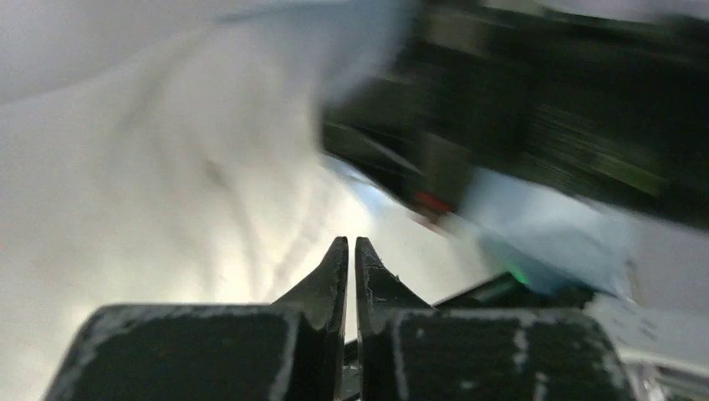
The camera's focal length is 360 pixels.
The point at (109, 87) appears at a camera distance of 385 millimeters.
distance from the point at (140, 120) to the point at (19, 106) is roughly 104 millimeters
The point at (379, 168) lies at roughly 185 millimeters from the camera.
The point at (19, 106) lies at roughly 353 millimeters from the camera.
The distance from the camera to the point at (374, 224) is 491 millimeters.
